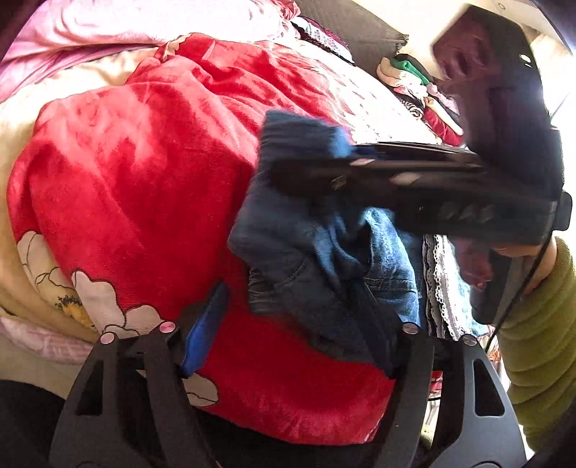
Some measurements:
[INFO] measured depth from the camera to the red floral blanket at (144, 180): 105 millimetres.
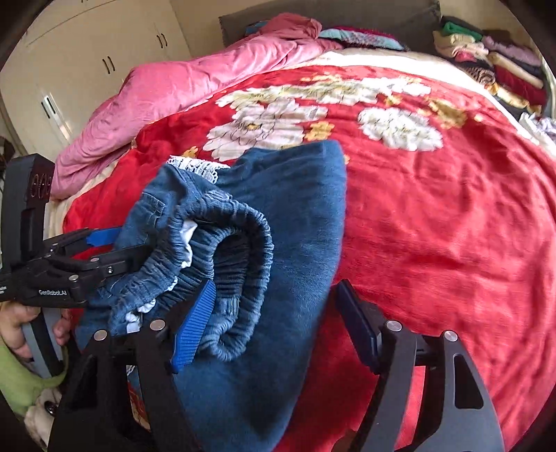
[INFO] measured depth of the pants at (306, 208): 131 millimetres.
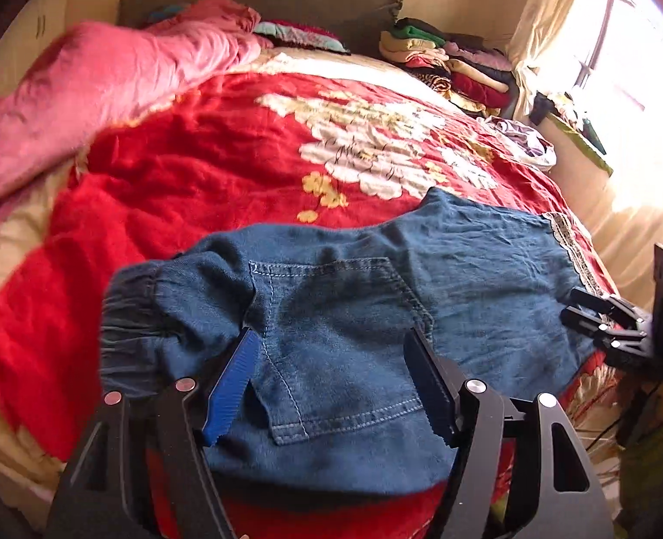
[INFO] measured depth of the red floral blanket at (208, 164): 233 millimetres.
